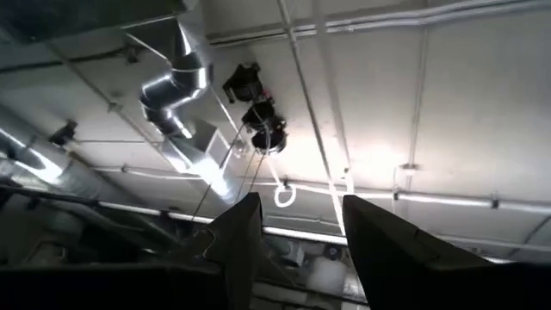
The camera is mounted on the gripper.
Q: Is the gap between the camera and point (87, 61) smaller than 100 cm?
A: No
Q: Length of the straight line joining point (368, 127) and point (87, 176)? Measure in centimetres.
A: That's roughly 339.1 cm.
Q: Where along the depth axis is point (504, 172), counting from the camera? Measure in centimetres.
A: I'd estimate 163.6 cm.
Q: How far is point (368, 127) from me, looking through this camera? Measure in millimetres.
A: About 1670 mm.
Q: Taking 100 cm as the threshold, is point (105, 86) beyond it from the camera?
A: Yes
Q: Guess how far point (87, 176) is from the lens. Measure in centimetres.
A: It's 341.2 cm away.
